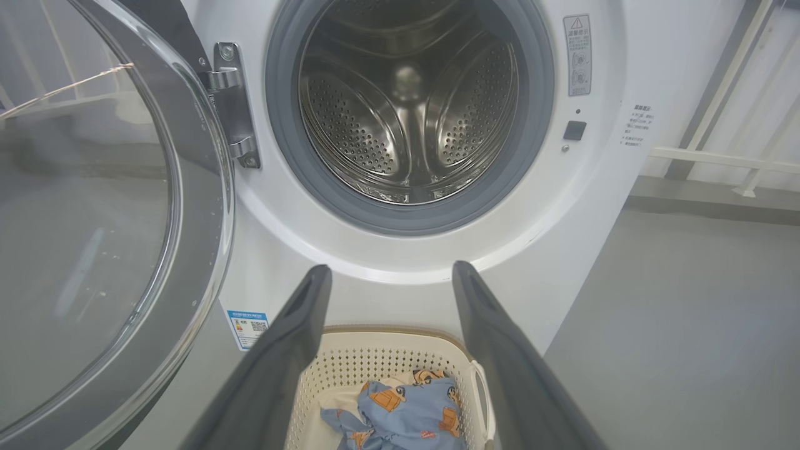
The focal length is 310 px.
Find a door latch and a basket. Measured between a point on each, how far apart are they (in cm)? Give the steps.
Door latch: pixel (223, 80), depth: about 31.0 cm
Basket: pixel (359, 357), depth: about 50.3 cm
Offset across the image: about 38.6 cm
Depth offset = 50.3 - 31.0 = 19.3 cm
Distance = sqrt(offset across the image^2 + depth offset^2) = sqrt(38.6^2 + 19.3^2) = 43.2 cm
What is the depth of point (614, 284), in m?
0.812
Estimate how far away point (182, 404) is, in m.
0.491
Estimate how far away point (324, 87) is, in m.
0.358
